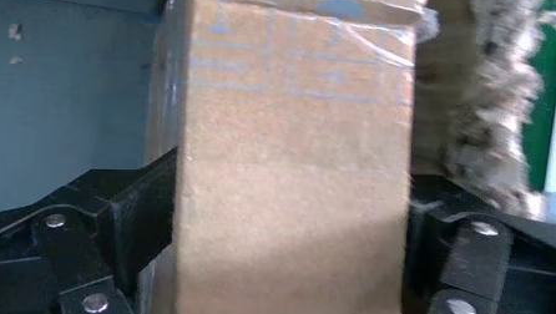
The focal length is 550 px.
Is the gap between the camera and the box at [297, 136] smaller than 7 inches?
yes
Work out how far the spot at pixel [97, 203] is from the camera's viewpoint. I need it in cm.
Close to 11.1 centimeters.
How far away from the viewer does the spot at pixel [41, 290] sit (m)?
Its depth is about 0.103 meters.
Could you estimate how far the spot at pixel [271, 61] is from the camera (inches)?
It's 4.5 inches away.
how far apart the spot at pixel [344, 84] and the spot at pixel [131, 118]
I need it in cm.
That's roughly 22.7 centimeters.
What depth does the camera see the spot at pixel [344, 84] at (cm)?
Roughly 11.8 centimeters.
